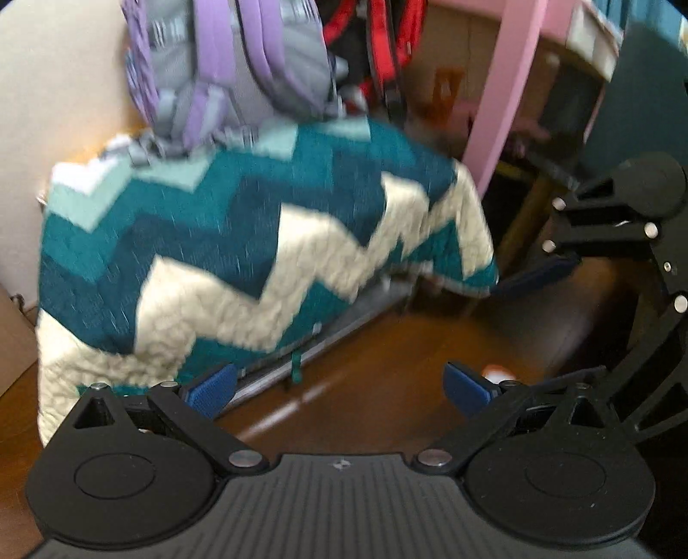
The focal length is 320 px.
Is pixel (367, 214) in front of the zigzag blanket at (241, 257), as seen from the camera? (Y/N)
=> N
Ranking pixel (388, 238) and the brown floor at (366, 379) by distance from the camera, which comes out farther?
=> brown floor at (366, 379)
Pixel (464, 202) or pixel (554, 244): which one is farther away from the camera?
=> pixel (464, 202)
For pixel (206, 312) and pixel (484, 333), whose distance to the camera is larger?
=> pixel (484, 333)
